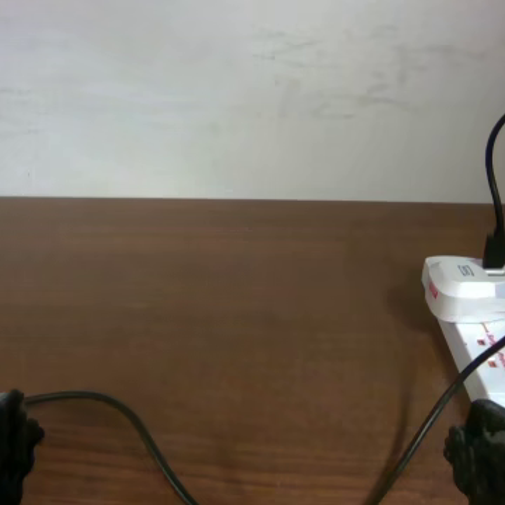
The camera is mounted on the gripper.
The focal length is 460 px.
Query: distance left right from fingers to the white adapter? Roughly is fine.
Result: right by 166 mm
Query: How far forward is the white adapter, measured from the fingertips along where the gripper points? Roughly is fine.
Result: 221 mm
